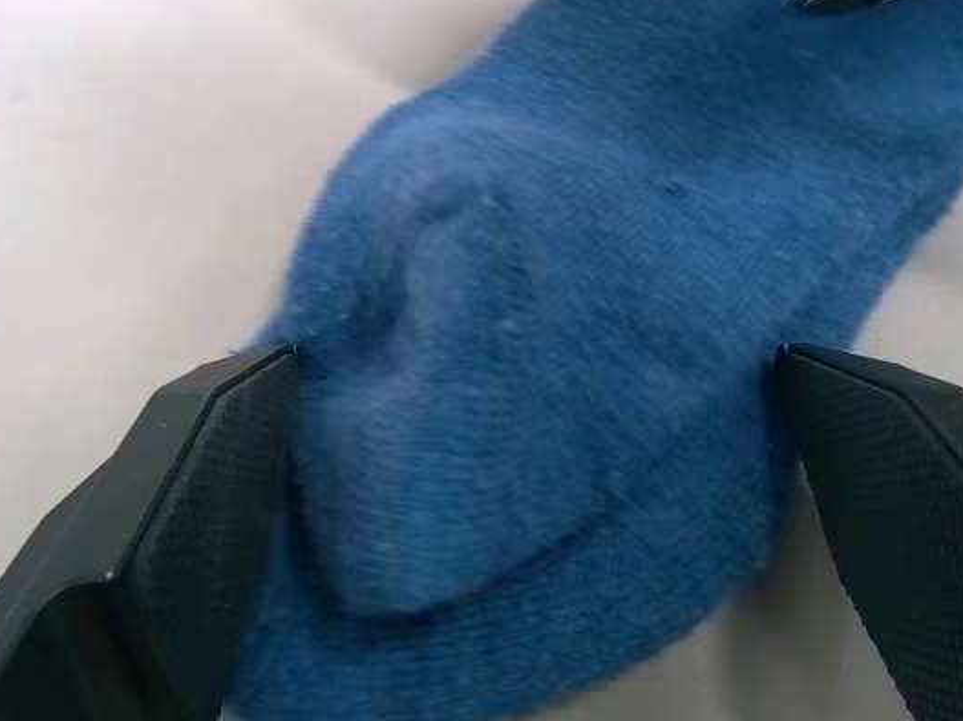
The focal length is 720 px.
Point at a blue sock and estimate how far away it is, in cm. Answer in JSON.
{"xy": [556, 267], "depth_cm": 9.1}
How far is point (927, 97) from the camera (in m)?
0.113
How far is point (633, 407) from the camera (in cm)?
8.6
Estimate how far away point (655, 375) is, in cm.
8.8
